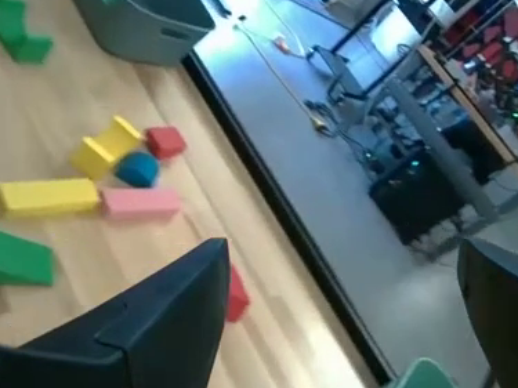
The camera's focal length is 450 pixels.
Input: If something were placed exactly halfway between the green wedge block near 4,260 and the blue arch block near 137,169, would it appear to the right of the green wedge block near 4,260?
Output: yes
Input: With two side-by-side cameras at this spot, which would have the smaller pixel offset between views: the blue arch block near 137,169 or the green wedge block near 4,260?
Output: the blue arch block
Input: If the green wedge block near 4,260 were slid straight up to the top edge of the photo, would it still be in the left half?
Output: yes
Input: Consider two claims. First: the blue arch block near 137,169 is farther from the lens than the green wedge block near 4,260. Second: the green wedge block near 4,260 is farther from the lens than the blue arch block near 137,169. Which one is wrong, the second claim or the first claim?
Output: the second claim
